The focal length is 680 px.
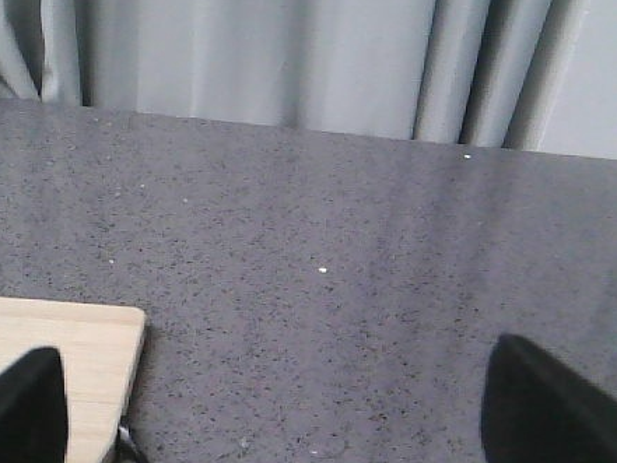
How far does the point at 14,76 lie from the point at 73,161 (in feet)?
0.477

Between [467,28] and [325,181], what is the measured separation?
206mm

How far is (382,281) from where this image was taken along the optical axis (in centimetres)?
50.8

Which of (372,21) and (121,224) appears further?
(372,21)

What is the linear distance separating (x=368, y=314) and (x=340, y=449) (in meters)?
0.118

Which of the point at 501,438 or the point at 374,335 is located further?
the point at 374,335

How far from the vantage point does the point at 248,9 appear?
64.2 cm

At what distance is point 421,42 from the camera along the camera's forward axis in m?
0.666

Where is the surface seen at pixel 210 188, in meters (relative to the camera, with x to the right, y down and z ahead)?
(-0.085, -0.038, 0.589)

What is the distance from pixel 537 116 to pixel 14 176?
513 millimetres

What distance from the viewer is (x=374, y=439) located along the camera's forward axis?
38.5cm

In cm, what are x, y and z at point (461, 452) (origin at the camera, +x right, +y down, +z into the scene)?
(8.3, 12.1, 38.7)

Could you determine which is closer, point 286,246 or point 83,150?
point 286,246

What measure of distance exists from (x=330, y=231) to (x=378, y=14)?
232 millimetres

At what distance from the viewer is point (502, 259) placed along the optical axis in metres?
0.555

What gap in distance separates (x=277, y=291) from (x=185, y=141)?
23.6 centimetres

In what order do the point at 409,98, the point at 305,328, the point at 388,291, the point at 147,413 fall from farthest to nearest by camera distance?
the point at 409,98 → the point at 388,291 → the point at 305,328 → the point at 147,413

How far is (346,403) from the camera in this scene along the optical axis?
40.5 centimetres

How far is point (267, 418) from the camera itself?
15.24 inches

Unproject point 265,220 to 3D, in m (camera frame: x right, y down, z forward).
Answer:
(-0.036, -0.009, 0.558)

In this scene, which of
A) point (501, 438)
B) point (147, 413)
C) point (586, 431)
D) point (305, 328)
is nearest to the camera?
point (586, 431)

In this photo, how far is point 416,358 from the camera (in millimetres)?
445

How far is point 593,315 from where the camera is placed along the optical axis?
1.663 ft
